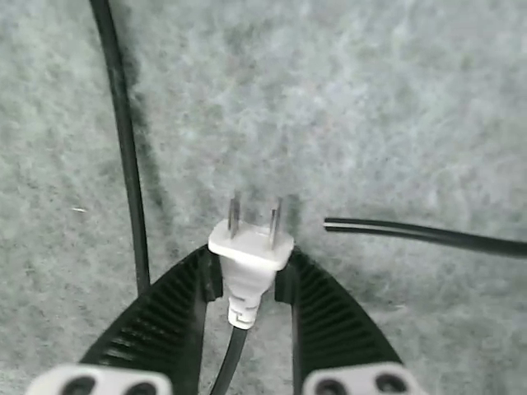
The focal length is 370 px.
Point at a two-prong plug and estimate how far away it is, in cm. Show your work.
Position in the image: (249, 245)
Edge pixels: (209, 237), (275, 273)
Size in pixels = √((275 − 209)² + (273 − 237)²) = 75 px
Real size ≈ 2.3 cm
Depth = focal length × real size / size in pixels = 370 × 2.3 / 75 = 11.3 cm
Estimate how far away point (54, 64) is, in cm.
10.3
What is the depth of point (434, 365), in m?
0.123
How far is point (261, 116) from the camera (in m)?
0.099
